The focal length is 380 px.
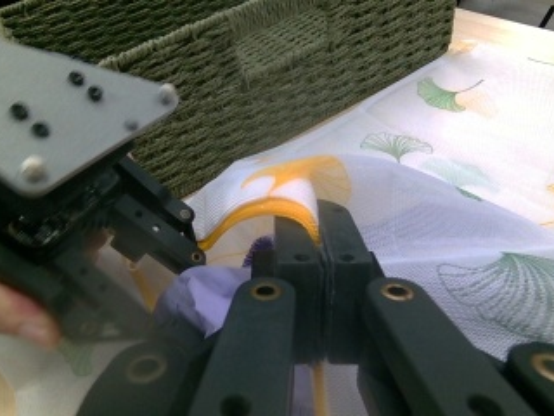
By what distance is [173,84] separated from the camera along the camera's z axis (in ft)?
0.846

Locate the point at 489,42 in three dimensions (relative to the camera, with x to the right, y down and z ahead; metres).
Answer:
(0.216, -0.169, 0.382)

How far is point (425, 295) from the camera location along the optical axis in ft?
0.231

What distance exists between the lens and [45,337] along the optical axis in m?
0.152

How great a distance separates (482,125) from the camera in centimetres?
30.1

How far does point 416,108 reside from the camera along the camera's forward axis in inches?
13.02

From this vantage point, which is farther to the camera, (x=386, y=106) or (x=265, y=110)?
(x=386, y=106)

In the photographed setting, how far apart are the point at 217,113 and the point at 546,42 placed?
327 millimetres

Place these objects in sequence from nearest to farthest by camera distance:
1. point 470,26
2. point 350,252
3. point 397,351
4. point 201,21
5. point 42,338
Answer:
point 397,351 → point 350,252 → point 42,338 → point 201,21 → point 470,26

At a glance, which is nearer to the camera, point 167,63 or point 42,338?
point 42,338

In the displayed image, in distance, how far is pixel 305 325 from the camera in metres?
0.081

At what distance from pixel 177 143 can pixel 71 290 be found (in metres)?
0.155

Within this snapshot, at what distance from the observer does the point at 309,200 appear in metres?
0.112

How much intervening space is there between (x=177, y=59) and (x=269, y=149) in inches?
4.35

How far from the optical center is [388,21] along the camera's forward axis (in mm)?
322

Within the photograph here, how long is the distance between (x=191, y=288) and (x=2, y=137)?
0.210 ft

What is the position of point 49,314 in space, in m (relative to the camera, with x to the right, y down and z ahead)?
(-0.092, 0.043, 0.151)
